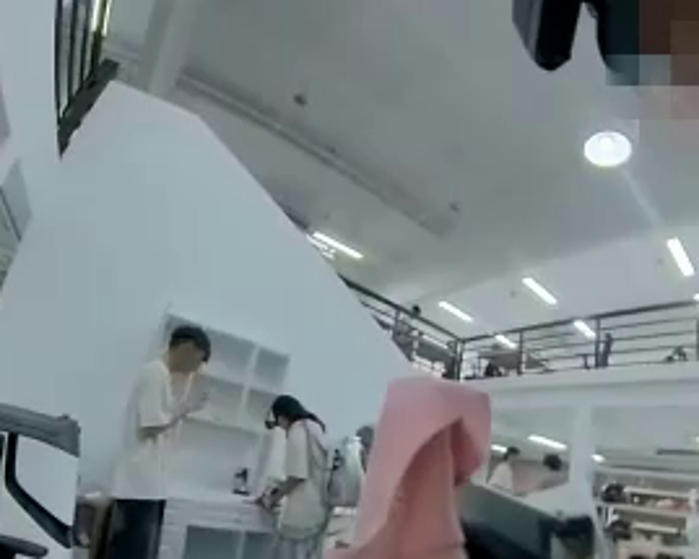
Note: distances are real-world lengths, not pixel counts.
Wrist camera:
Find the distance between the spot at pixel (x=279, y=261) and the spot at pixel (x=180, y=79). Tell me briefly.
Just about 4.28 metres.

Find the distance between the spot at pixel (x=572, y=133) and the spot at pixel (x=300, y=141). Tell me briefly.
Just about 4.07 metres.

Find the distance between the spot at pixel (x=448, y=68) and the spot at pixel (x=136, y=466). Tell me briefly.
Just about 5.45 metres.

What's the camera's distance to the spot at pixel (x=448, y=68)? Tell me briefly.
5.04 metres from the camera.

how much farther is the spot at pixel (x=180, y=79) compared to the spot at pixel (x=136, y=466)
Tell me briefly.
Roughly 4.14 metres.

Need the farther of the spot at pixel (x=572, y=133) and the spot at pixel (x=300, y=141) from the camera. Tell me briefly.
Looks like the spot at pixel (x=300, y=141).

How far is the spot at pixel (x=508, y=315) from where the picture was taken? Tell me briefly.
It's roughly 7.23 metres from the lens.

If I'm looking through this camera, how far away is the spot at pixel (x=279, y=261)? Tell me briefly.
Depth: 3.51 metres.

